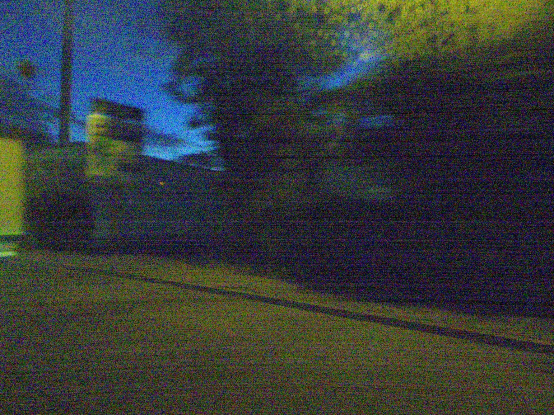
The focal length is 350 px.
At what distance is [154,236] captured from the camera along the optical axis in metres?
19.2

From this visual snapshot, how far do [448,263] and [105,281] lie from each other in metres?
7.25

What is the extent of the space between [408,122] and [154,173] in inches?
633

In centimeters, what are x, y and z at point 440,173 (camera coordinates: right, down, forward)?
(291, -59, 613)

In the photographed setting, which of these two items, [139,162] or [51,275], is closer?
[51,275]

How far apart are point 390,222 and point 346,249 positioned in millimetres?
1708

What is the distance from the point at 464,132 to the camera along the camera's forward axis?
5.23 meters

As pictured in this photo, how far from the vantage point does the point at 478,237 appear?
555 cm

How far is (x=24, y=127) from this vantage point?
27944 millimetres

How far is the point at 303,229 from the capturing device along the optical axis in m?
8.11

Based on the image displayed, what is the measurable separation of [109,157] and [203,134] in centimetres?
354

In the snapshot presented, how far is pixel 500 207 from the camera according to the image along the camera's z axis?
5.17 metres

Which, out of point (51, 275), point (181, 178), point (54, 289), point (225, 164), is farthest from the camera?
point (181, 178)

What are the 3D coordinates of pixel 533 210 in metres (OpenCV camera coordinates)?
(3.87, 0.04, 5.14)

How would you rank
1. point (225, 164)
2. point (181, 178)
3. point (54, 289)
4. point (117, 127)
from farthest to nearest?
point (181, 178) > point (117, 127) > point (225, 164) > point (54, 289)

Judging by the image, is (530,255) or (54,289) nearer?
(530,255)

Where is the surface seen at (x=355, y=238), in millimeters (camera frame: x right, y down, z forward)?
(1661, 625, 7316)

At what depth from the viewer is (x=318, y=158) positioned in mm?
9739

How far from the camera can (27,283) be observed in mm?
7903

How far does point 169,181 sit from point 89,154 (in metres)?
7.15

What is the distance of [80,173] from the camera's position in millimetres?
15934

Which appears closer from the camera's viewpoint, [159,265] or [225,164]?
[159,265]

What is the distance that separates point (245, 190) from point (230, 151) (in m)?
2.34
